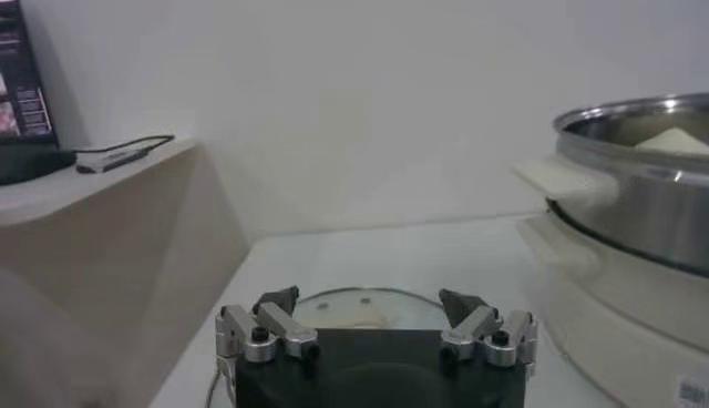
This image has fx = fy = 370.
<question>depth from camera for the steamer at (643, 189)</question>
<answer>Roughly 0.231m.</answer>
<question>Which sits in front relative to the camera, the point at (582, 149) or the point at (211, 72)?</question>
<answer>The point at (582, 149).</answer>
<question>The point at (102, 390): less than 0.5m from camera? Yes or no?</question>
<answer>No.</answer>
<question>Please verify whether the lens is less than 0.5m from the point at (593, 329). Yes or no?</question>
<answer>Yes.</answer>
<question>Is the point at (608, 389) nearer to the camera than the point at (129, 103), or the other way round?</question>
<answer>The point at (608, 389).</answer>
<question>How far away does the point at (543, 218) sit from the point where this was shot?</question>
<answer>Roughly 0.340m.</answer>
